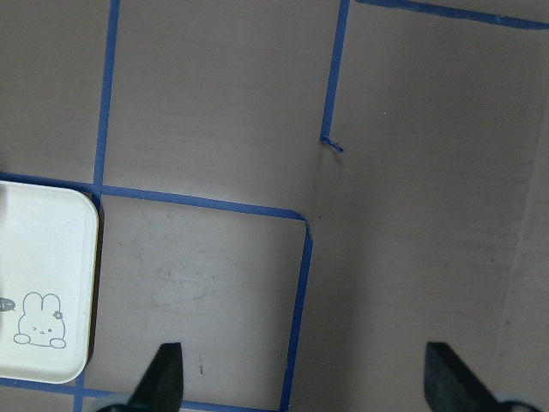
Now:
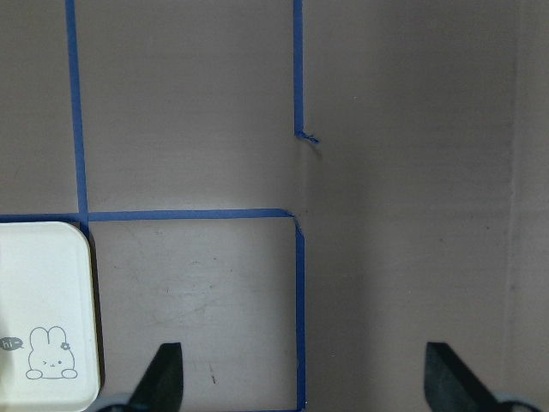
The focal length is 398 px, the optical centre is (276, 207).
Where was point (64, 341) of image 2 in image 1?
[58, 310]
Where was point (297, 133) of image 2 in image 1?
[322, 138]
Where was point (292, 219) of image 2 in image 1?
[304, 223]
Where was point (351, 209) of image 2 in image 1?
[363, 222]
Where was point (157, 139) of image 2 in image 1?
[183, 123]
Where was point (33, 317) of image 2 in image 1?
[30, 281]
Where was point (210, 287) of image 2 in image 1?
[212, 278]
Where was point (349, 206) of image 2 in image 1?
[362, 218]
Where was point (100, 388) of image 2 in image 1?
[87, 362]
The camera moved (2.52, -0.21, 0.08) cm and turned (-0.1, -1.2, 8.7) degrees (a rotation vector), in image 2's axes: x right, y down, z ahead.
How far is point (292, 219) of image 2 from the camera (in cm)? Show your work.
In image 1: (304, 223)
Lens distortion: small
Corrected for the turn = (304, 223) rotated by (0.1, 1.2, -8.7) degrees = (314, 217)
Shift in x = 314 - 292 = 22 px
Pixels from centre = 314 - 276 = 38 px
Depth = (focal length × move right - pixels from centre × move ahead) / shift = (398 × 2.52 - 38 × 0.08) / 22 = (1002.96 - 3.04) / 22 = 999.92 / 22 = 45.5 cm
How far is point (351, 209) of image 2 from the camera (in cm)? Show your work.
In image 1: (363, 222)
Lens distortion: small
Corrected for the turn = (363, 222) rotated by (0.1, 1.2, -8.7) degrees = (373, 207)
Shift in x = 373 - 351 = 22 px
Pixels from centre = 373 - 276 = 97 px
Depth = (focal length × move right - pixels from centre × move ahead) / shift = (398 × 2.52 - 97 × 0.08) / 22 = (1002.96 - 7.76) / 22 = 995.2 / 22 = 45.2 cm
